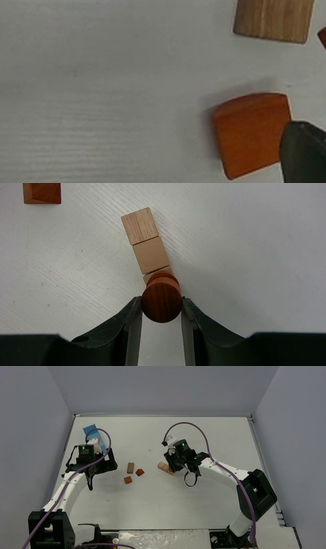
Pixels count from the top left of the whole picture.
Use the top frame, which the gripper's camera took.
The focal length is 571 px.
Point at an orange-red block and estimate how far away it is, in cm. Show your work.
Location: (251, 134)
Endpoints: (216, 144), (289, 120)
Apparent size = √((289 - 216)² + (144 - 120)²) = 77 px
Real size ≈ 3.5 cm
Distance from the camera = focal length · real size / apparent size = 571 · 3.5 / 77 = 26.0 cm
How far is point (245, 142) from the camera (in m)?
0.25
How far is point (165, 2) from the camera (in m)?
0.25
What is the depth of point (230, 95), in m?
0.26
